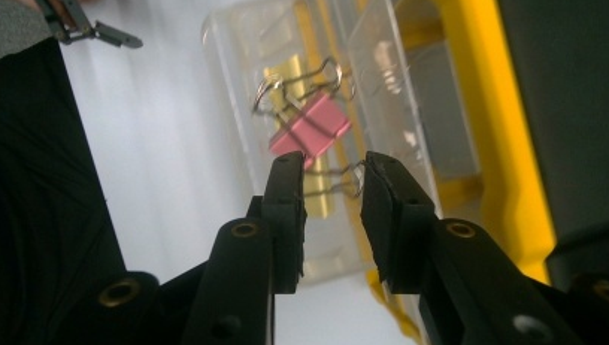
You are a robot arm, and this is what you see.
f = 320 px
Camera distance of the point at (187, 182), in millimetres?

Somewhere near 413 mm.

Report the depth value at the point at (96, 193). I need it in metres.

It's 0.48 m away.

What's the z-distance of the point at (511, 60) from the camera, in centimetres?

It's roughly 12 cm from the lens.

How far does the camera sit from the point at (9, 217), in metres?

Maybe 0.41 m.

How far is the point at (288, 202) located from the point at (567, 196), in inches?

About 4 in.

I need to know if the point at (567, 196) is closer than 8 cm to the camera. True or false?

false

